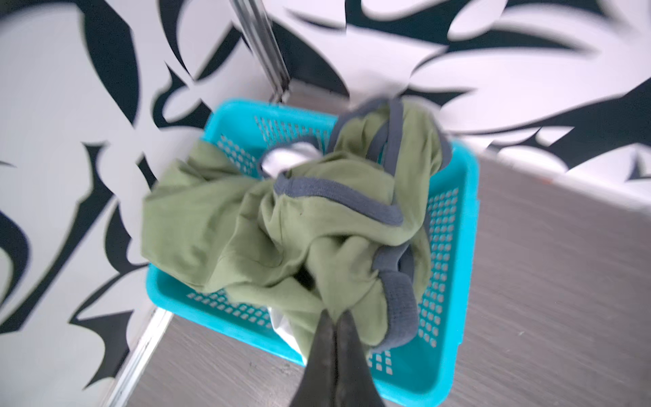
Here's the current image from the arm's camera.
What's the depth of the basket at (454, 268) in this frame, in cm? 24.6 cm
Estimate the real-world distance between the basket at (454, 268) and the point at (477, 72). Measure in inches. 9.5 in
